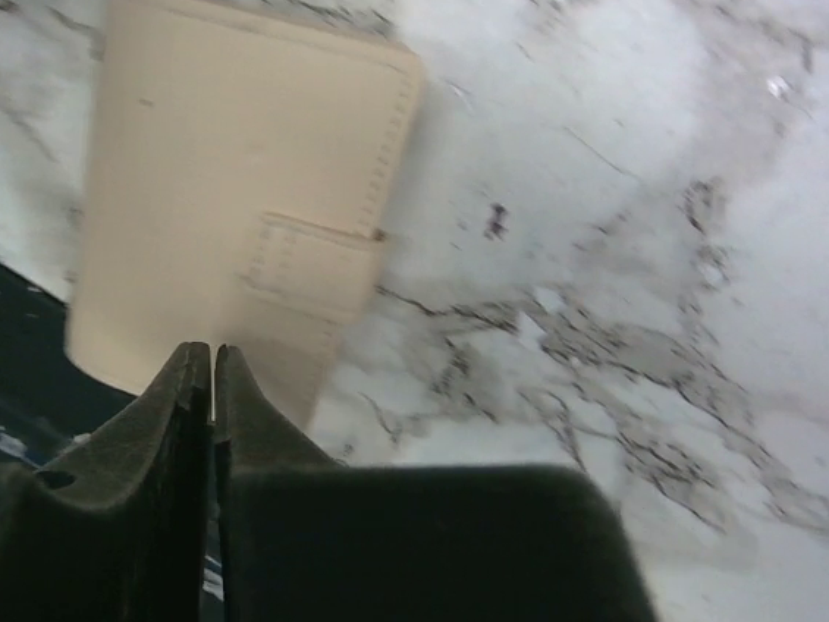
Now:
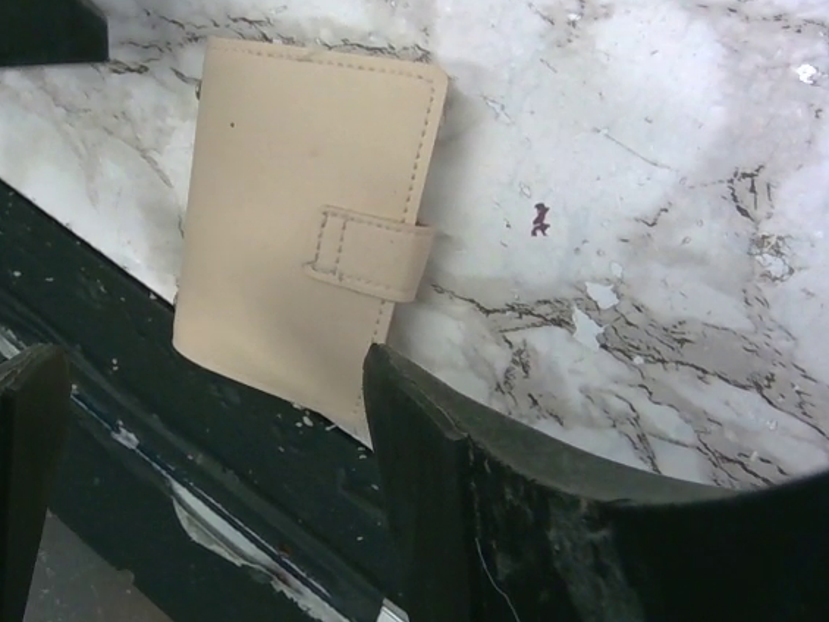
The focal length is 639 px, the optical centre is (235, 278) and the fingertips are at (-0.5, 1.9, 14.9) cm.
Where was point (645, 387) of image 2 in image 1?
[577, 386]
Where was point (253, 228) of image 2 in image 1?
[175, 232]
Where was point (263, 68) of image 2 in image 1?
[192, 35]
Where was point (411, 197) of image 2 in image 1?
[371, 208]
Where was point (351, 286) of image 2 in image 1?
[295, 306]
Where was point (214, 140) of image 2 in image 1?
[123, 118]
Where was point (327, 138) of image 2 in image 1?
[273, 131]
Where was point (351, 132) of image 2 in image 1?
[303, 125]
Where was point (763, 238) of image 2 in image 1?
[707, 249]
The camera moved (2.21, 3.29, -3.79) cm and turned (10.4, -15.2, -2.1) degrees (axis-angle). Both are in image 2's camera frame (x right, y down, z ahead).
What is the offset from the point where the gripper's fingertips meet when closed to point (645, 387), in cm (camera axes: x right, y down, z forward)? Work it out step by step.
Match in image 1: (577, 386)
Lens distortion: small
Without the rotation = (577, 386) rotated by (-10.4, 15.2, 2.1) degrees = (862, 570)
Disparity in x = 862 - 645 = 217 px
Pixels from centre = 862 - 235 = 627 px
Depth = (focal length · move right - pixels from centre · move ahead) / disparity = (639 · 2.21 - 627 · (-3.79)) / 217 = (1412.19 - (-2376.33)) / 217 = 3788.52 / 217 = 17.5 cm
Right of the camera ≈ 11.4 cm
Down from the camera ≈ 3.0 cm
From the fingertips = (right, down, depth) - fingertips = (11.4, 3.0, 17.5) - (-0.5, 1.9, 14.9) = (11.9, 1.1, 2.6) cm
If I closed now, would that point be between the fingertips? no
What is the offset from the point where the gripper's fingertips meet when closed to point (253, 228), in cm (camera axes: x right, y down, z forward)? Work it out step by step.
Match in image 1: (175, 232)
Lens distortion: small
Without the rotation = (175, 232) rotated by (-10.4, 15.2, 2.1) degrees = (346, 350)
Disparity in y = 350 - 228 = 122 px
Pixels from centre = 350 - 278 = 72 px
Depth = (focal length · move down - pixels from centre · move ahead) / disparity = (639 · 3.29 - 72 · (-3.79)) / 122 = (2102.31 - (-272.88)) / 122 = 2375.19 / 122 = 19.5 cm
Right of the camera = (x - centre x) · depth / focal length = (253 - 235) · 19.5 / 639 = 0.5 cm
Down from the camera = (y - centre y) · depth / focal length = (228 - 278) · 19.5 / 639 = -1.5 cm
From the fingertips = (right, down, depth) - fingertips = (0.5, -1.5, 19.5) - (-0.5, 1.9, 14.9) = (1.0, -3.4, 4.6) cm
If I closed now, would that point be between the fingertips? no
